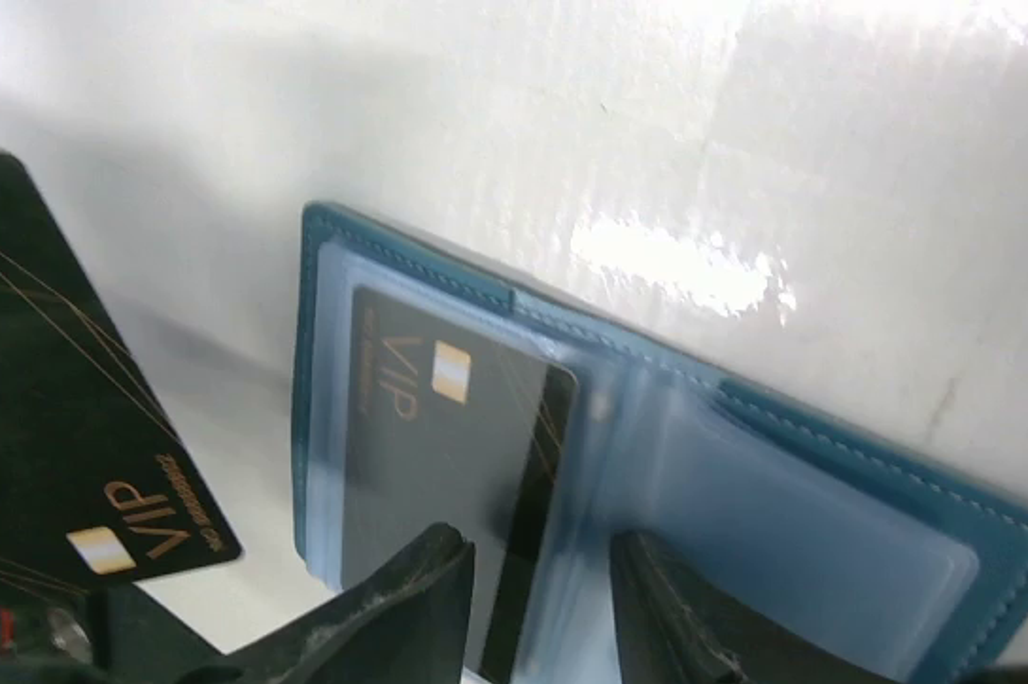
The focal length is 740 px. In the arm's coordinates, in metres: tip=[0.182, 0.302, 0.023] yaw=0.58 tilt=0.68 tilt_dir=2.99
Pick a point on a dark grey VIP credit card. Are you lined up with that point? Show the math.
Dark grey VIP credit card: at (439, 473)
Spot straight below the gripper: (562, 524)
Offset right in the picture ≈ -0.032 m
Offset up in the picture ≈ 0.004 m
Picture right, in the arm's axes = (cos(yaw), sin(yaw)) = (cos(0.58), sin(0.58)) = (0.836, 0.548)
Picture up, in the arm's axes = (-sin(yaw), cos(yaw)) = (-0.548, 0.836)
Move = offset right * picture right + offset up * picture up = -0.032 * (0.836, 0.548) + 0.004 * (-0.548, 0.836) = (-0.029, -0.014) m
Goal = tip + move = (0.182, 0.302) + (-0.029, -0.014) = (0.153, 0.288) m
Length of the move = sqrt((-0.029)^2 + (-0.014)^2) = 0.032 m
Lined up (within 0.02 m)? 0.032 >= 0.02, so no
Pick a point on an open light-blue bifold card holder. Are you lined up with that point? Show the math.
Open light-blue bifold card holder: at (807, 548)
Spot straight below the gripper: (562, 524)
Offset right in the picture ≈ 0.048 m
Offset up in the picture ≈ 0.008 m (measured parallel to the ground, though from here the point appears below the landing spot)
Picture right, in the arm's axes = (cos(yaw), sin(yaw)) = (cos(0.58), sin(0.58)) = (0.836, 0.548)
Picture up, in the arm's axes = (-sin(yaw), cos(yaw)) = (-0.548, 0.836)
Move = offset right * picture right + offset up * picture up = 0.048 * (0.836, 0.548) + 0.008 * (-0.548, 0.836) = (0.036, 0.033) m
Goal = tip + move = (0.182, 0.302) + (0.036, 0.033) = (0.218, 0.335) m
Length of the move = sqrt(0.036^2 + 0.033^2) = 0.049 m
Lined up (within 0.02 m)? 0.049 >= 0.02, so no
